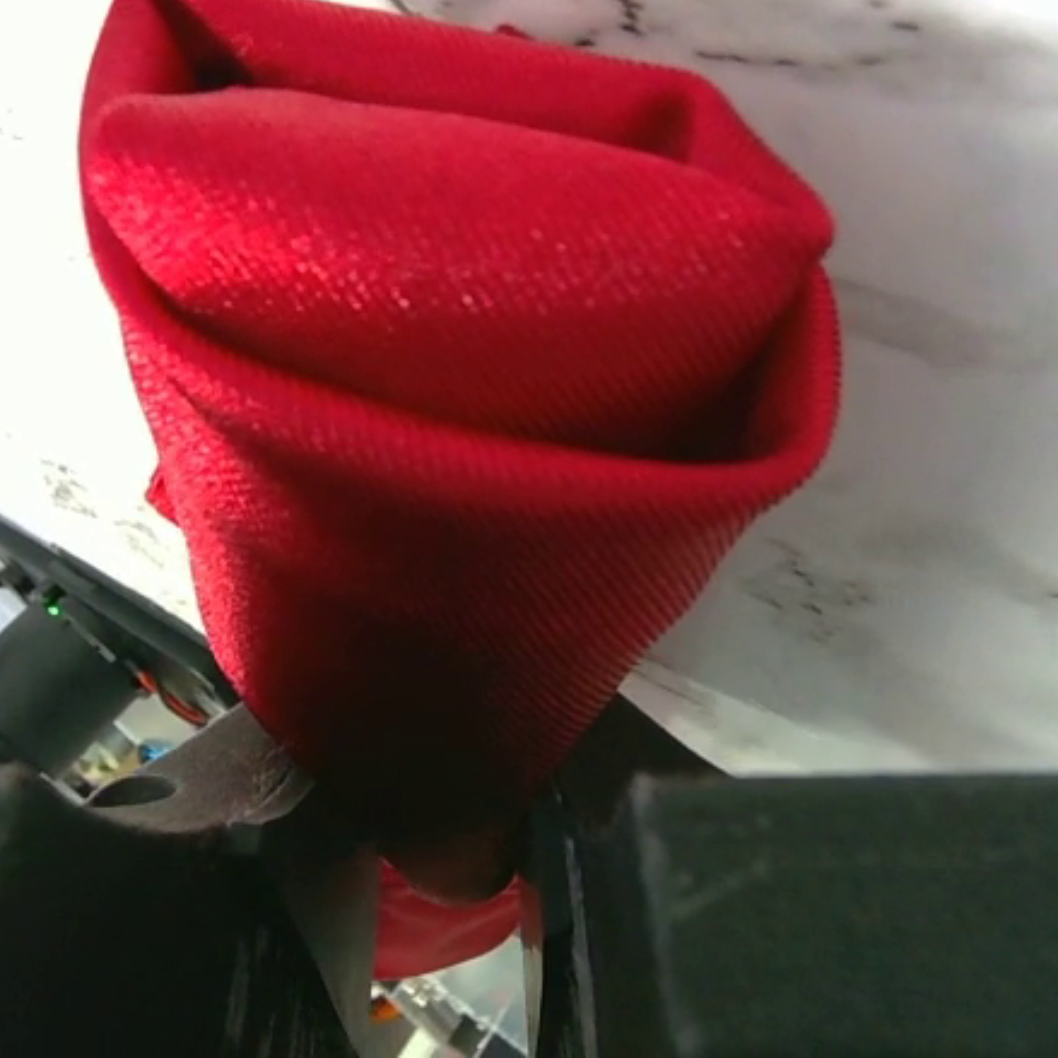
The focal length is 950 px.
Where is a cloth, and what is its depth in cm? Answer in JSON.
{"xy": [475, 304], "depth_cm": 5.5}
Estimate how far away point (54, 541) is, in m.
0.39
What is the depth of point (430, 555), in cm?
6.2
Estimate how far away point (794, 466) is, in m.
0.06
